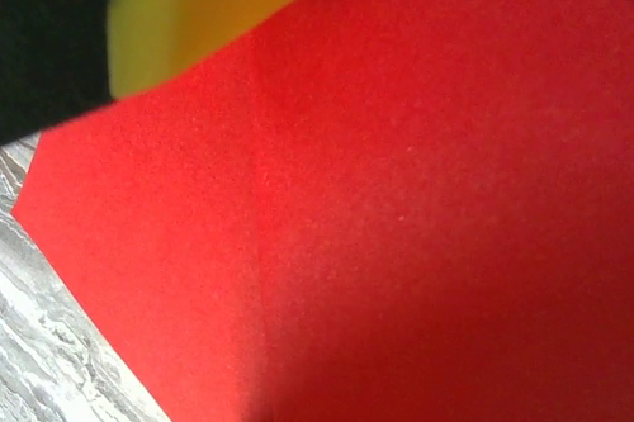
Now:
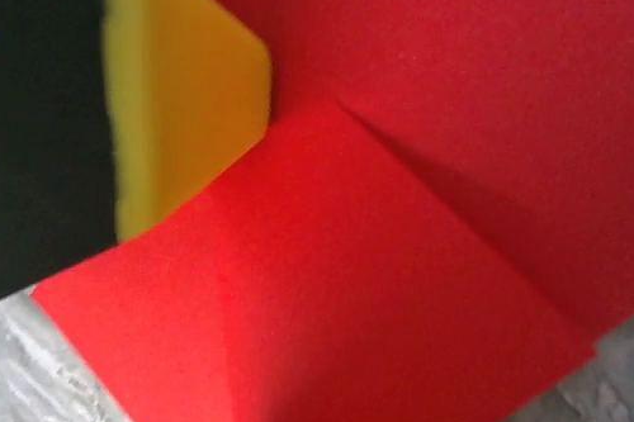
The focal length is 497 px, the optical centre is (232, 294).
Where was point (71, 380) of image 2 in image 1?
[56, 332]
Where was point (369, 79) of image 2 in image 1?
out of view
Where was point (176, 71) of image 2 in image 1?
out of view
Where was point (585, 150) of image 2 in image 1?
out of view
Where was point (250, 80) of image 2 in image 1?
out of view
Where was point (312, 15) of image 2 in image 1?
out of view
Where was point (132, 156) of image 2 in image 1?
out of view
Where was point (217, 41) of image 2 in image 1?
out of view
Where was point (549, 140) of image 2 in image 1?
out of view
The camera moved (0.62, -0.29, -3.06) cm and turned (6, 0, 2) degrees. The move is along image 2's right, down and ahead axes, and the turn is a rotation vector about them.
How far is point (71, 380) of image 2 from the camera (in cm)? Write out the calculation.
Same point in image 1: (56, 332)
Lens distortion: small
With the camera's turn undone = (56, 332) rotated by (-6, 0, -2) degrees = (56, 391)
Shift in x = 56 - 71 = -15 px
Pixels from centre = 56 - 232 = -176 px
Depth = (focal length * move right - pixels from centre * move ahead) / shift = (497 * 0.62 - (-176) * (-3.06)) / (-15) = (308.14 - 538.56) / (-15) = -230.42 / (-15) = 15.4 cm
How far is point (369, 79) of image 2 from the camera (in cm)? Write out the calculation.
Same point in image 1: out of view, so can't triangulate
Depth by eye ≈ 7.9 cm
